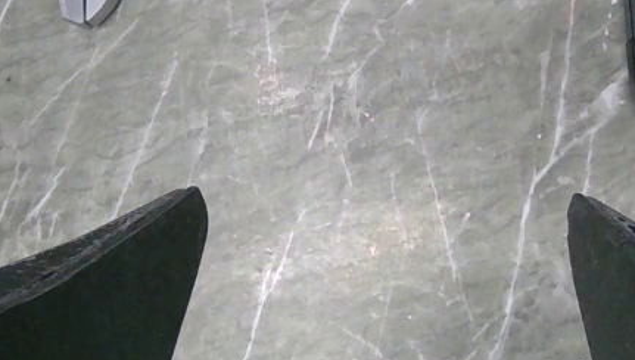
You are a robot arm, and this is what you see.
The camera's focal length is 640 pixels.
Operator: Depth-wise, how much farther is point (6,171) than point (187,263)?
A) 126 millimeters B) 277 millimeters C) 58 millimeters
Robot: B) 277 millimeters
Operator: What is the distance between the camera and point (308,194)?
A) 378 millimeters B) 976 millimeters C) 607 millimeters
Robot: A) 378 millimeters
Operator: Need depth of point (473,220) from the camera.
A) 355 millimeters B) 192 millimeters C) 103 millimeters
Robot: A) 355 millimeters
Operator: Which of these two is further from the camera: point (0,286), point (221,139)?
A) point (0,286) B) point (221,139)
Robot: B) point (221,139)
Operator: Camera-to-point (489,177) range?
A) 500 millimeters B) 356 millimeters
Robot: B) 356 millimeters
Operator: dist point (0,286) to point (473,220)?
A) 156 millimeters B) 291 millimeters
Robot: B) 291 millimeters
